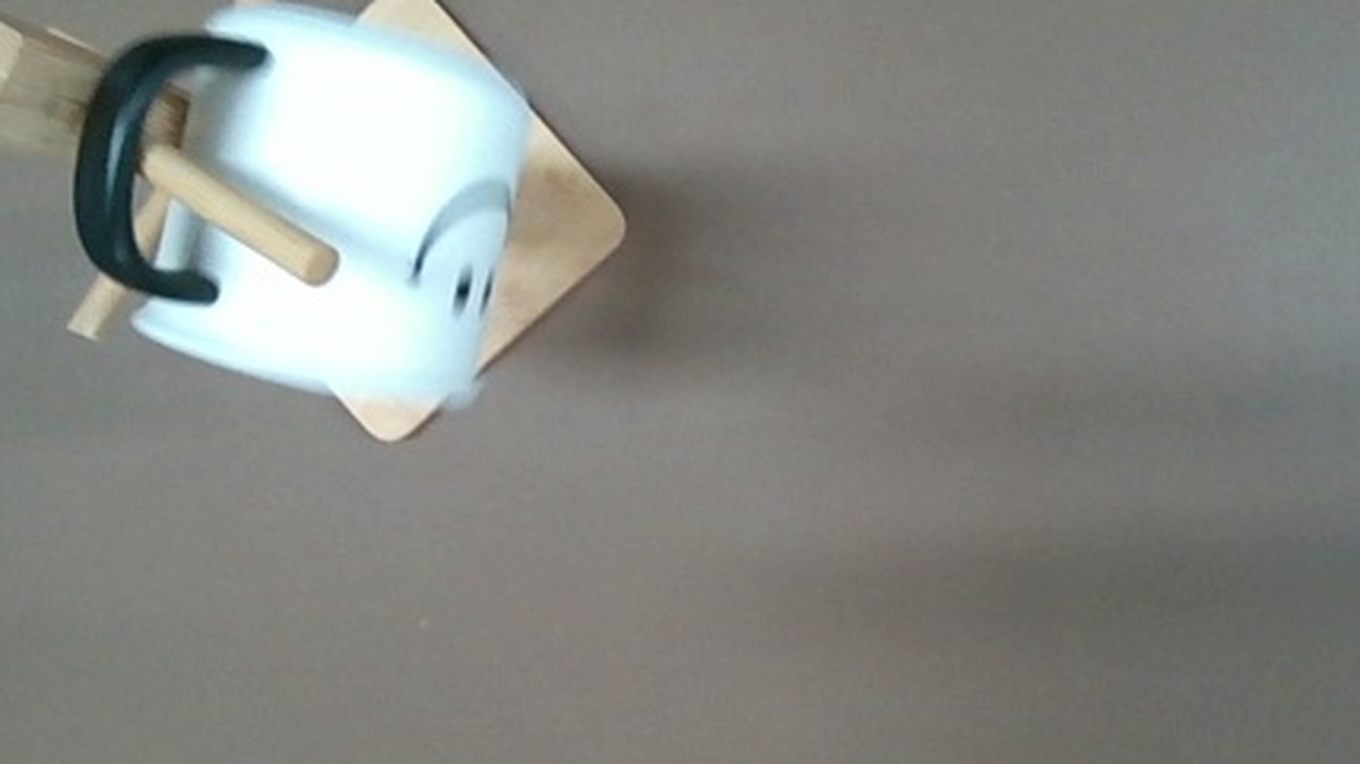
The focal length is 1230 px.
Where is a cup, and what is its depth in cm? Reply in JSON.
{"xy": [375, 137], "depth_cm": 30.3}
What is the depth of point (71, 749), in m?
0.617
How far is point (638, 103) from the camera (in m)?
0.580
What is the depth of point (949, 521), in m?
0.587
